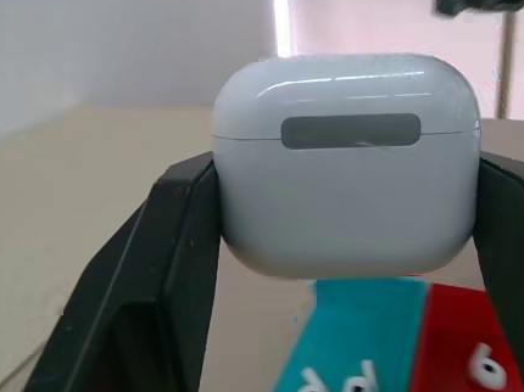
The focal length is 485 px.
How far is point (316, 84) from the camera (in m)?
0.084
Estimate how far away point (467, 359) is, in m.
0.262
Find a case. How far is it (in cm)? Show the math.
Position in the image: (348, 167)
Edge pixels: (216, 168), (478, 163)
Apparent size = sqrt((478 - 216)^2 + (168 - 163)^2) = 262 px
Real size: about 4.8 cm
Distance = focal length * real size / apparent size = 485 * 4.8 / 262 = 8.9 cm
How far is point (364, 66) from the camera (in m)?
0.086
